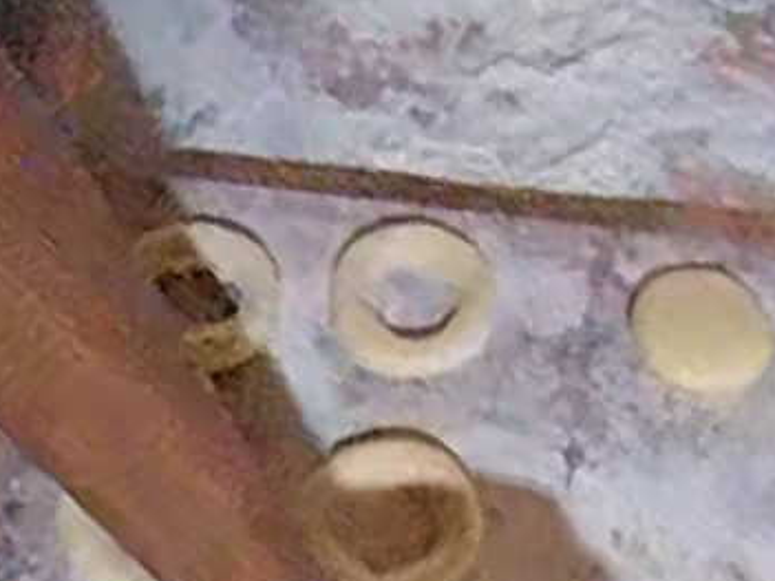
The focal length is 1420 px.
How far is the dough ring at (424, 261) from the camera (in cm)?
51.1
